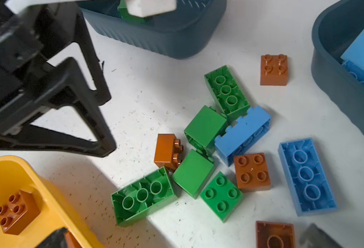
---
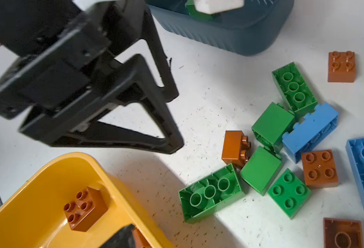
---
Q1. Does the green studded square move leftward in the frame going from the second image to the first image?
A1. Yes

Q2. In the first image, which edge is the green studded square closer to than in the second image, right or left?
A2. Left

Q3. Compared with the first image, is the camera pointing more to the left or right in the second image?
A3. Left

